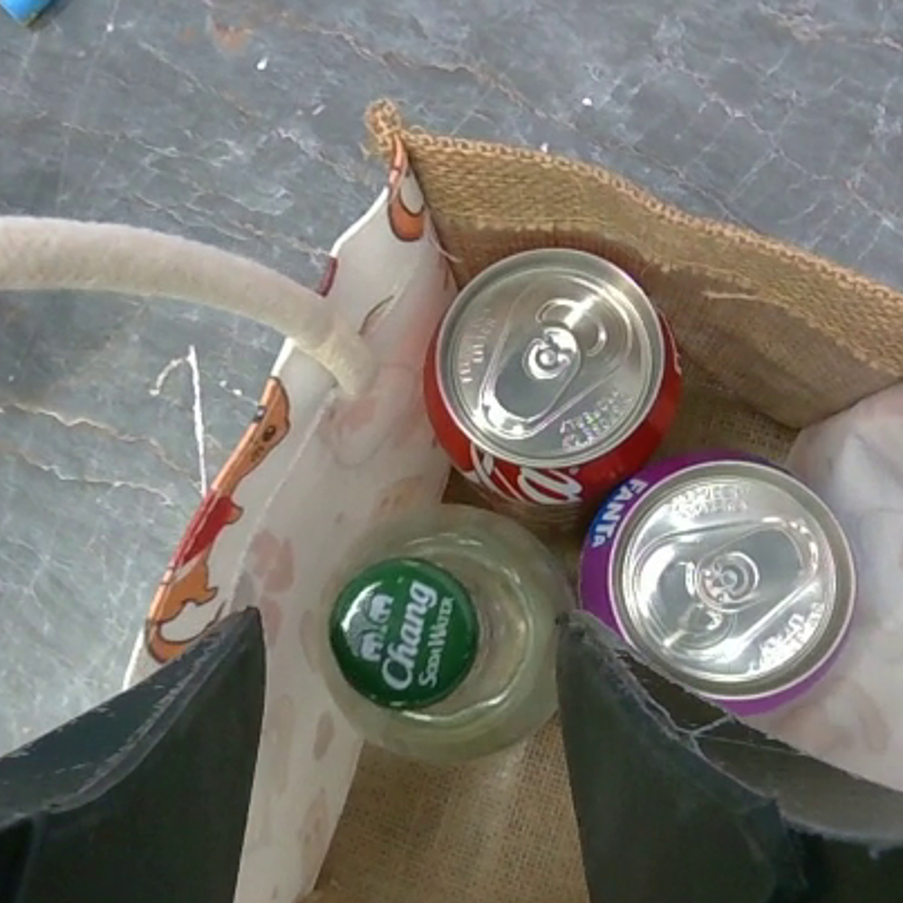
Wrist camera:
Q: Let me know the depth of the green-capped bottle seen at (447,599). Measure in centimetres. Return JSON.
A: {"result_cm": 15.3}
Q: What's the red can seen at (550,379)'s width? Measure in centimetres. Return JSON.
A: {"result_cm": 6.0}
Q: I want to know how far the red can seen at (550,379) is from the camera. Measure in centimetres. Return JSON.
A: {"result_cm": 20.7}
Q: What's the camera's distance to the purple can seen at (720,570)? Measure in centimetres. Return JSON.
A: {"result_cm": 19.7}
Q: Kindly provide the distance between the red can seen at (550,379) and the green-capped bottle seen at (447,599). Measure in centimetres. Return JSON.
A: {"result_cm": 7.7}
